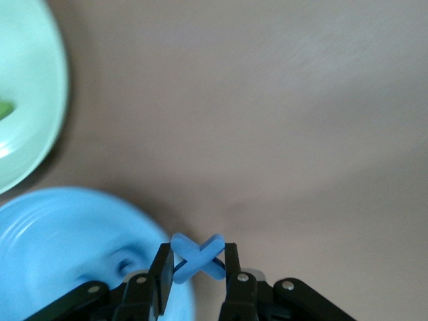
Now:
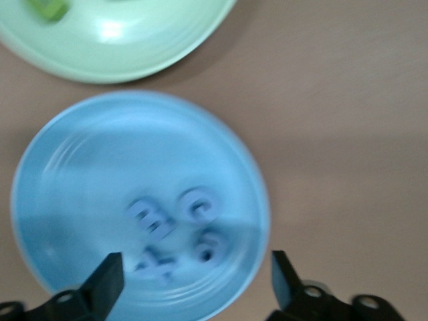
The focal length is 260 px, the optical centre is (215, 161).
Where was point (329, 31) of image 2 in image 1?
[138, 101]
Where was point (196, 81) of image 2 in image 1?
[56, 185]
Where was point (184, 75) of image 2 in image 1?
[44, 185]
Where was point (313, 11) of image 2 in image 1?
[118, 92]
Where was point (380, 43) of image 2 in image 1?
[183, 91]
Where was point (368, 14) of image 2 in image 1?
[162, 74]
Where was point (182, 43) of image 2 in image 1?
[23, 165]
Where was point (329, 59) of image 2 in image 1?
[150, 122]
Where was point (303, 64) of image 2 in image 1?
[132, 135]
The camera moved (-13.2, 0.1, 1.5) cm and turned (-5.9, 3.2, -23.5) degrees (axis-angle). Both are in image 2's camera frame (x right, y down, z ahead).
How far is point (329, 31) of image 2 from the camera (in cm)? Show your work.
In image 1: (138, 101)
Lens distortion: small
With the camera's turn undone = (138, 101) rotated by (5.9, -3.2, 23.5) degrees = (157, 41)
Shift in x = 157 - 329 = -172 px
Pixels from centre = 157 - 215 = -58 px
Depth = (focal length × move right - pixels from centre × move ahead) / shift = (260 × (-13.2) - (-58) × 1.5) / (-172) = (-3432 - (-87)) / (-172) = -3345 / (-172) = 19.4 cm
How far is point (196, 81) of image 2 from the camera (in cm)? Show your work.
In image 1: (56, 185)
Lens distortion: small
With the camera's turn undone = (56, 185) rotated by (5.9, -3.2, 23.5) degrees = (44, 88)
Shift in x = 44 - 196 = -152 px
Pixels from centre = 44 - 215 = -171 px
Depth = (focal length × move right - pixels from centre × move ahead) / shift = (260 × (-13.2) - (-171) × 1.5) / (-152) = (-3432 - (-256.5)) / (-152) = -3175.5 / (-152) = 20.9 cm
